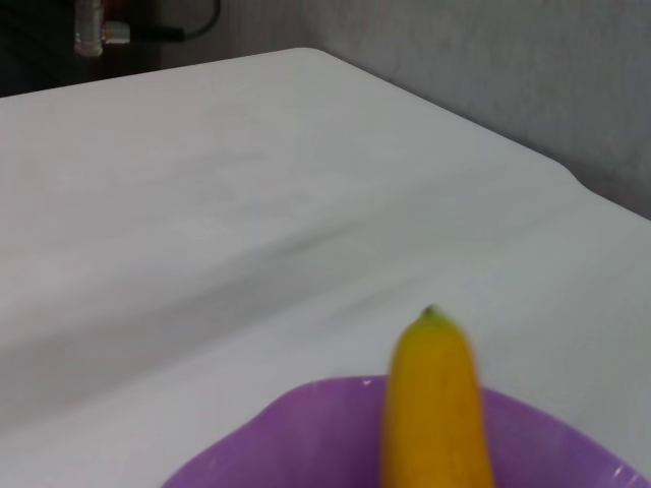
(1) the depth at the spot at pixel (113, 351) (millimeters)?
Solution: 360 millimeters
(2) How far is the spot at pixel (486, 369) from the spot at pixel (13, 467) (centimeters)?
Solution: 26.0 centimeters
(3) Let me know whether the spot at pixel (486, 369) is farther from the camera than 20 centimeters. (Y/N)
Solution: Y
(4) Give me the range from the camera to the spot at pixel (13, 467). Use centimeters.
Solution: 29.3 centimeters
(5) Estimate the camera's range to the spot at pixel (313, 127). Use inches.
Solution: 25.2 inches
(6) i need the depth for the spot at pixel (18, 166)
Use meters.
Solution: 0.517 meters
